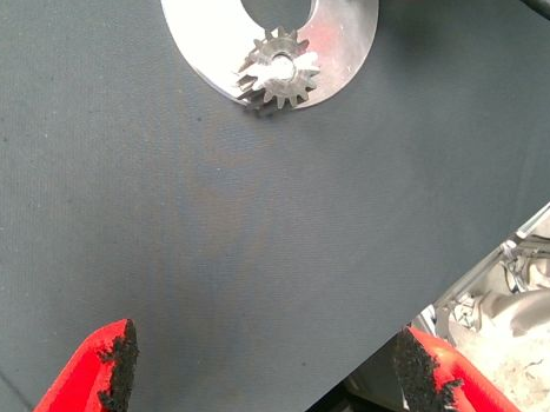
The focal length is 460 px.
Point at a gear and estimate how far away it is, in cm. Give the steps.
Location: (280, 66)
Edge pixels: (278, 27), (278, 107)
Apparent size = 107 - 27 = 80 px
Real size ~ 4.2 cm
Distance = focal length * real size / apparent size = 460 * 4.2 / 80 = 24.1 cm
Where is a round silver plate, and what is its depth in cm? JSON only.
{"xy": [212, 30], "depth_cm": 25.3}
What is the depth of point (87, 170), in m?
0.24
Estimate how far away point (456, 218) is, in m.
0.33
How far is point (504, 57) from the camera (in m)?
0.33
